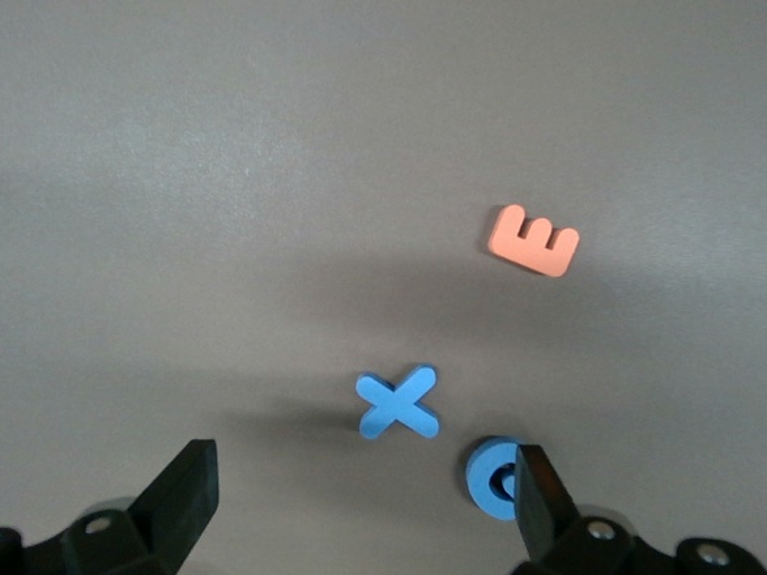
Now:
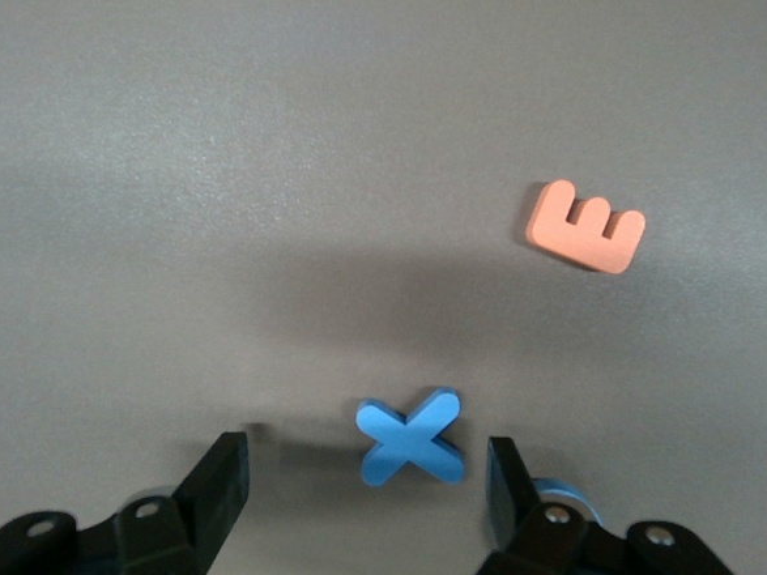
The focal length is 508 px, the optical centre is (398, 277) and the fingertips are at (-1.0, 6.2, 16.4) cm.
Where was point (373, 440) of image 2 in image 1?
[370, 404]
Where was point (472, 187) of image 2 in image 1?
[447, 209]
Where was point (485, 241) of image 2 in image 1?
[456, 250]
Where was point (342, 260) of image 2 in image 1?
[345, 264]
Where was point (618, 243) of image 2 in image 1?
[558, 253]
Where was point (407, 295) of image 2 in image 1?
[396, 292]
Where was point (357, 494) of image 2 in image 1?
[354, 444]
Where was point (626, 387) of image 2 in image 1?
[568, 365]
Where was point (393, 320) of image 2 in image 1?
[385, 311]
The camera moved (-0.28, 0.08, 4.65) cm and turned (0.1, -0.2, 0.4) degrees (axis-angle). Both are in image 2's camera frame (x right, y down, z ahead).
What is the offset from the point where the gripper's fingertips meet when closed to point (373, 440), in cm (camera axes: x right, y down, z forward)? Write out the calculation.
In image 1: (370, 404)
Lens distortion: small
Without the rotation = (370, 404) rotated by (-0.1, 0.2, -0.4) degrees = (373, 405)
Parallax in y = 405 - 440 = -35 px
Pixels from centre = 405 - 277 = 128 px
Depth = (focal length × move down - pixels from centre × move ahead) / parallax = (508 × 0.08 - 128 × 4.65) / (-35) = (40.64 - 595.2) / (-35) = -554.56 / (-35) = 15.8 cm
Right of the camera = (x - centre x) × depth / focal length = (373 - 398) × 15.8 / 508 = -0.8 cm
Down from the camera = (y - centre y) × depth / focal length = (440 - 277) × 15.8 / 508 = 5.1 cm
Offset = (right, down, depth) - fingertips = (-0.8, 5.1, 15.8) - (-1.0, 6.2, 16.4) = (0.2, -1.1, -0.6) cm
Is that point where the fingertips would close? maybe
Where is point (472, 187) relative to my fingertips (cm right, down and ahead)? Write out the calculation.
In image 1: (447, 209)
Lens distortion: small
Without the rotation = (447, 209) rotated by (-0.1, 0.2, -0.4) degrees = (448, 210)
Parallax in x = 448 - 472 = -24 px
Pixels from centre = 448 - 398 = 50 px
Depth = (focal length × move right - pixels from centre × move ahead) / parallax = (508 × (-0.28) - 50 × 4.65) / (-24) = (-142.24 - 232.5) / (-24) = -374.74 / (-24) = 15.6 cm
Right of the camera = (x - centre x) × depth / focal length = (472 - 398) × 15.6 / 508 = 2.3 cm
Down from the camera = (y - centre y) × depth / focal length = (187 - 277) × 15.6 / 508 = -2.8 cm
Offset = (right, down, depth) - fingertips = (2.3, -2.8, 15.6) - (-1.0, 6.2, 16.4) = (3.3, -9.0, -0.8) cm
Is that point where the fingertips would close? no
